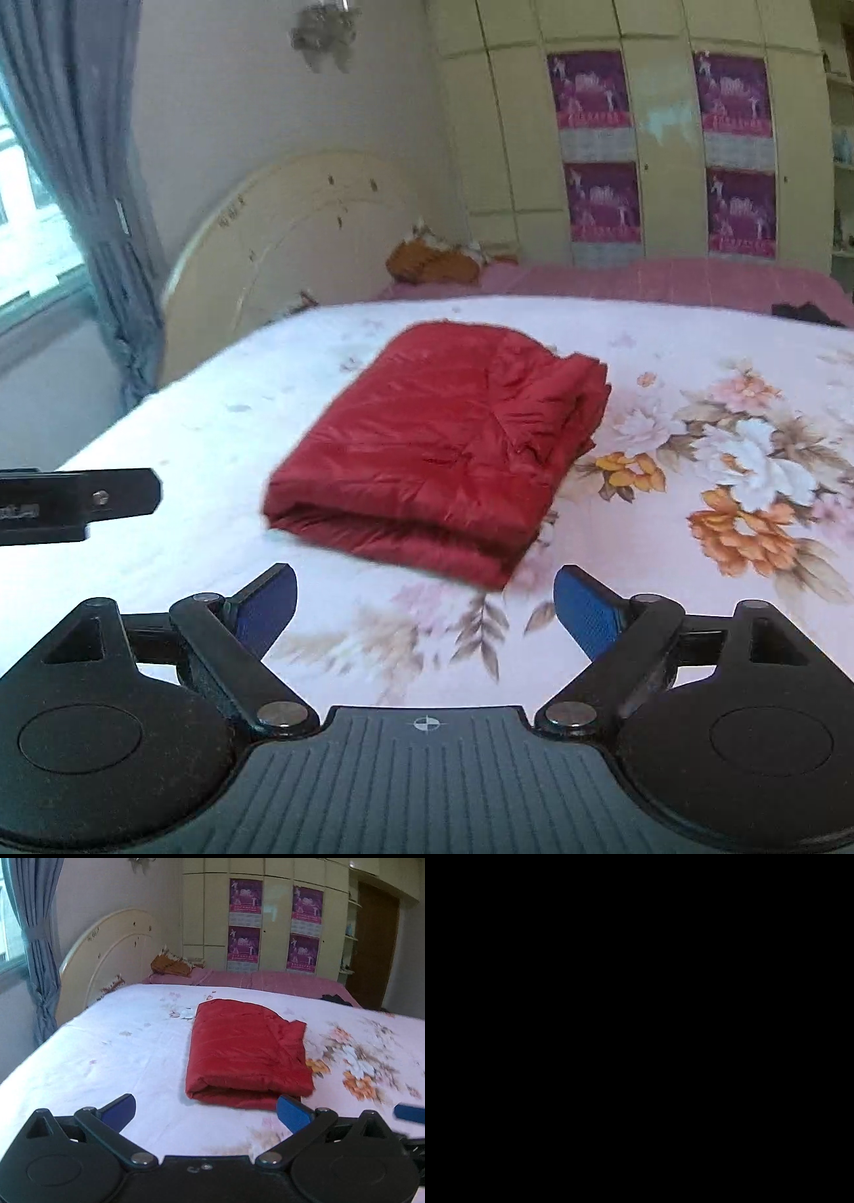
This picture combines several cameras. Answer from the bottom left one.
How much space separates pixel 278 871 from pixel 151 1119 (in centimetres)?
263.0

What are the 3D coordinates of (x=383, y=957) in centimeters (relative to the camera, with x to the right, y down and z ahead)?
(257.4, -115.3, 238.2)

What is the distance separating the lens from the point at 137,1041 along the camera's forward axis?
1.788ft

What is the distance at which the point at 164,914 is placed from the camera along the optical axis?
6.059ft

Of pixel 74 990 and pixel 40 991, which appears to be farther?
pixel 74 990

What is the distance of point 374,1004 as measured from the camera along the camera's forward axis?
9.021 feet

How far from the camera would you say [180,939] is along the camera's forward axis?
7.668 ft

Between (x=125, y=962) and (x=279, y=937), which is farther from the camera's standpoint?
(x=279, y=937)

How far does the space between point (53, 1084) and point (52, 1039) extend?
233 millimetres

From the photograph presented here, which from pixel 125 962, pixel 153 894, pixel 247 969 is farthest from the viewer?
pixel 247 969

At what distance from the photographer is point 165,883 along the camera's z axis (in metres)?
1.71

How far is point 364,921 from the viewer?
2.21 m

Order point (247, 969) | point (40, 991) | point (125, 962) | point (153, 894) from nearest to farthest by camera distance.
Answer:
point (40, 991) → point (125, 962) → point (153, 894) → point (247, 969)

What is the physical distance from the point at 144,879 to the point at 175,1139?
1.83 meters

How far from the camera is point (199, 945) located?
2451mm

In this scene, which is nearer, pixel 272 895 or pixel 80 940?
pixel 80 940

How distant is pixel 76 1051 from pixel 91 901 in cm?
97.2

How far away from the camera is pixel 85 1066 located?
0.45 m

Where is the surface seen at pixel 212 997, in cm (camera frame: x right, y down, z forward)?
(0.0, -12.0, 78.9)

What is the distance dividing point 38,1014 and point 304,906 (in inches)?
103.20

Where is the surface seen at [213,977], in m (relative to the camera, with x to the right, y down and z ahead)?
(0.006, -0.500, 1.990)

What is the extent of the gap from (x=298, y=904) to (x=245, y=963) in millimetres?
980

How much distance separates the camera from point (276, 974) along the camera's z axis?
2.00m
